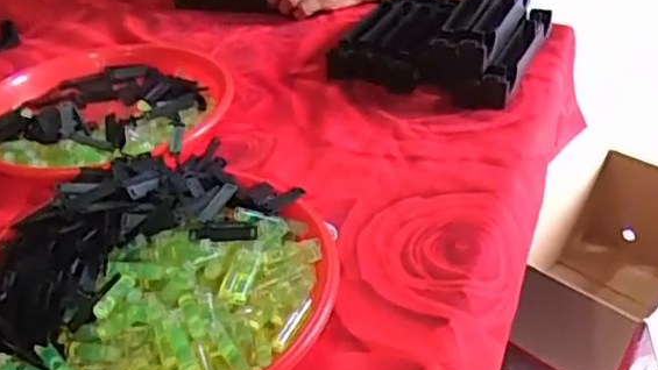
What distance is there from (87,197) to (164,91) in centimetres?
25.5

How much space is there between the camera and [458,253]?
52.4 centimetres

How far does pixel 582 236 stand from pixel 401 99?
2.420 feet

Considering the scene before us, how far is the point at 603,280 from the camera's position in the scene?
126.7 centimetres

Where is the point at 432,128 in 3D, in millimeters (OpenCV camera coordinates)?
(98, -53, 670)

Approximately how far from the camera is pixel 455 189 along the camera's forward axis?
0.586 metres

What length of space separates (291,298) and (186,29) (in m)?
0.525

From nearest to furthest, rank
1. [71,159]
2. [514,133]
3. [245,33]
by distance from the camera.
[71,159] → [514,133] → [245,33]

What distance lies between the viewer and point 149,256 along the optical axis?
0.473m

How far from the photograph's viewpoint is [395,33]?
84.8 centimetres

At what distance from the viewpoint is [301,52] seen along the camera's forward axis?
795mm

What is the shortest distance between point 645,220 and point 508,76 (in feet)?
2.417

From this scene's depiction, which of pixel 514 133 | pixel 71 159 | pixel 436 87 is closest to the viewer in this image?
pixel 71 159

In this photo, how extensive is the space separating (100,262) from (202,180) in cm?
9.7

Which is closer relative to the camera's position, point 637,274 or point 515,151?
point 515,151

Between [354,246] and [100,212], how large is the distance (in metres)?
0.186

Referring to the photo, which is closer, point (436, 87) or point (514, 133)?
point (514, 133)

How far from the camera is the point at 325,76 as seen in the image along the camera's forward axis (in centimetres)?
76.7

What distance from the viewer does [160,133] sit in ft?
2.016

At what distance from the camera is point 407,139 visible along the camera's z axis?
654mm

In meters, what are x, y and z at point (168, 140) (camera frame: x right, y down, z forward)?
(-0.139, -0.039, 0.605)

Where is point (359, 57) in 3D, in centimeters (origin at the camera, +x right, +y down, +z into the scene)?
(3.2, -13.5, 74.4)
